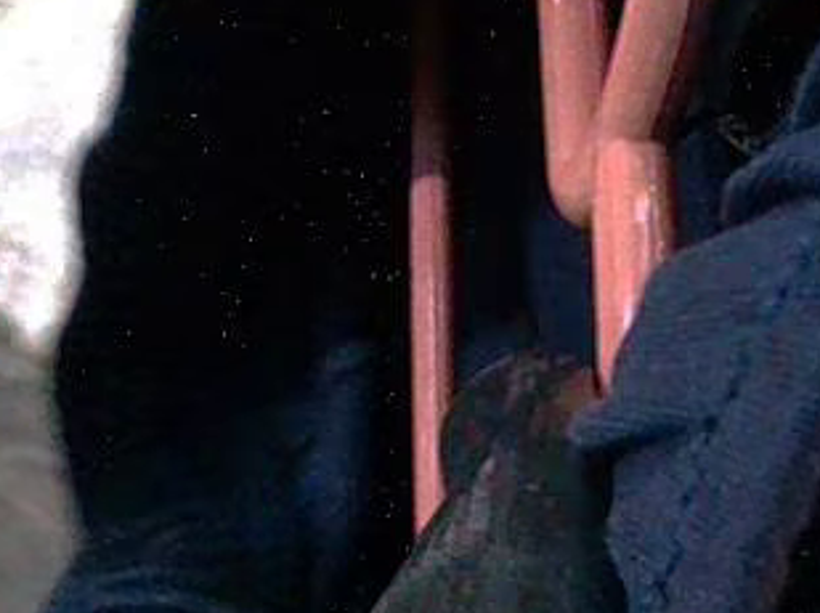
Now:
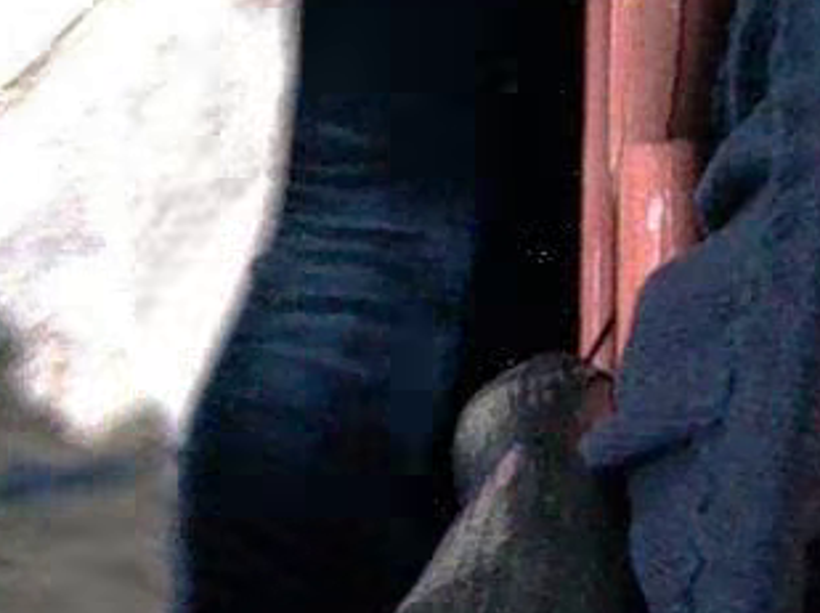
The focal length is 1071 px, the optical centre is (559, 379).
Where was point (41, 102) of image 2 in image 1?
[21, 22]
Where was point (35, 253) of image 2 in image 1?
[3, 165]
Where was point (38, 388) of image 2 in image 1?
out of view
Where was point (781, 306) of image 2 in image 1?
on the gripper
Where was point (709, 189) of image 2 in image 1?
on the gripper
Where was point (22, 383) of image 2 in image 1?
out of view
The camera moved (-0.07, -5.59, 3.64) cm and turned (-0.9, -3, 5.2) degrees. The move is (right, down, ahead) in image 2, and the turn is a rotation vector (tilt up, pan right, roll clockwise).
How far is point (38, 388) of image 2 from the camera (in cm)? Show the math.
In image 1: out of view, so can't triangulate
Depth ≈ 92.7 cm
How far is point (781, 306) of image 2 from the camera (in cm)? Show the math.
In image 1: it moves with the camera, so can't triangulate
Depth ≈ 5.9 cm
